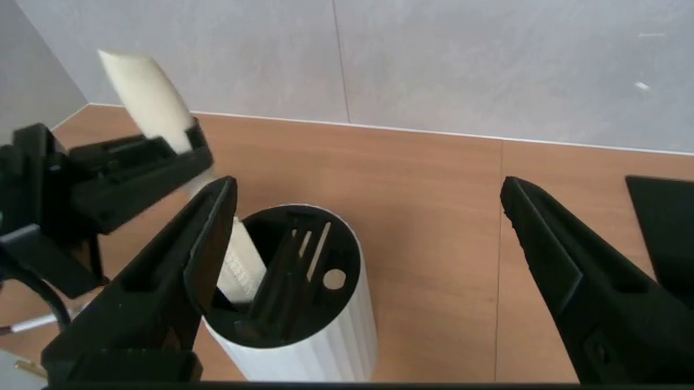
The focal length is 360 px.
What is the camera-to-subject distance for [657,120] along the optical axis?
561 mm

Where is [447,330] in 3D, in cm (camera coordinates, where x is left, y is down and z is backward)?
(-13.3, 17.7, -45.9)

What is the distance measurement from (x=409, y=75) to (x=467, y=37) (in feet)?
0.38

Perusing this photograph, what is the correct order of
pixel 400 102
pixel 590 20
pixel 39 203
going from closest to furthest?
pixel 39 203 → pixel 590 20 → pixel 400 102

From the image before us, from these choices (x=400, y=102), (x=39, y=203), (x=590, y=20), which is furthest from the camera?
(x=400, y=102)

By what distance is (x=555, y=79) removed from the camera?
1.842 feet

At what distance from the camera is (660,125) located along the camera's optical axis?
564mm

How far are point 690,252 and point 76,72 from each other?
1.27m

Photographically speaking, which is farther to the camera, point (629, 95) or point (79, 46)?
point (79, 46)

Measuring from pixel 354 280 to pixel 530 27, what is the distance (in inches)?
18.63

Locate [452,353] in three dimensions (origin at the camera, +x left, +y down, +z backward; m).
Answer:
(-0.135, 0.199, -0.442)

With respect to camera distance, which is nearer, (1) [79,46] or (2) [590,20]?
(2) [590,20]

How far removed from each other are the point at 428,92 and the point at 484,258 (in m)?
0.31

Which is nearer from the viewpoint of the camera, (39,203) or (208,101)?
(39,203)

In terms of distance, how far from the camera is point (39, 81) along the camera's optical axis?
2.750ft

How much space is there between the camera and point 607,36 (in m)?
0.50

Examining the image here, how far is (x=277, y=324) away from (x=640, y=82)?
62.2 cm

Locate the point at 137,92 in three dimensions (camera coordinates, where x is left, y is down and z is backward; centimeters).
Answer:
(11.5, -5.7, -19.5)

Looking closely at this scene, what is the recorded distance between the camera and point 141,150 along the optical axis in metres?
0.22

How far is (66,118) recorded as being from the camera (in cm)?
90.6

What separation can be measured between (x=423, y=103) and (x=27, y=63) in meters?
0.90

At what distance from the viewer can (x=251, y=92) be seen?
2.573 feet

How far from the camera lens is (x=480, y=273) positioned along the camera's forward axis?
50.7 centimetres
